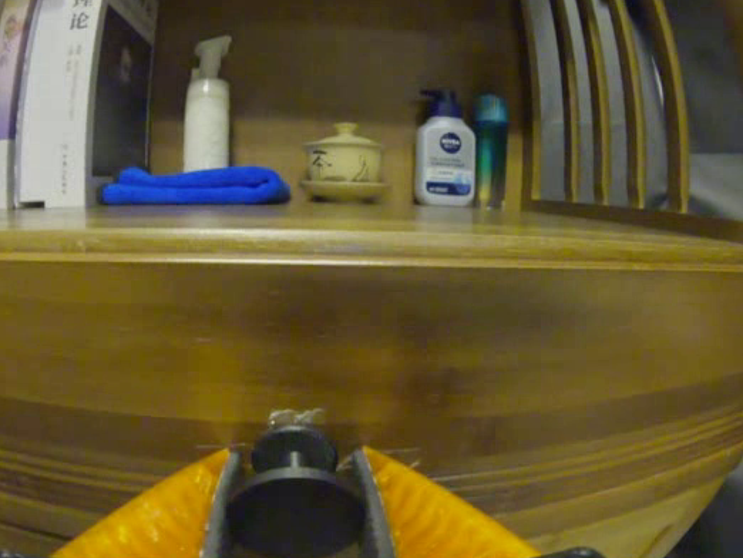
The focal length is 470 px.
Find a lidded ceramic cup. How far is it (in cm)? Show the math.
Location: (343, 160)
Opposite edges: (306, 160), (381, 164)
Size in the image = √((381 − 306)² + (164 − 160)²) = 75 px
Real size ≈ 6.8 cm
Depth = focal length × real size ÷ size in the image = 470 × 6.8 ÷ 75 = 42.6 cm
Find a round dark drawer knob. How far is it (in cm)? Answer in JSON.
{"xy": [295, 500], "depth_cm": 10.6}
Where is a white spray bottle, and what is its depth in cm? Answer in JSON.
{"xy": [207, 106], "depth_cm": 41.2}
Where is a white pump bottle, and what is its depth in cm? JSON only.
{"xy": [444, 150], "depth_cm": 43.5}
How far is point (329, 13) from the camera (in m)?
0.434
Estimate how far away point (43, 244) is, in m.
0.131
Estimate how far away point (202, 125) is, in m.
0.416
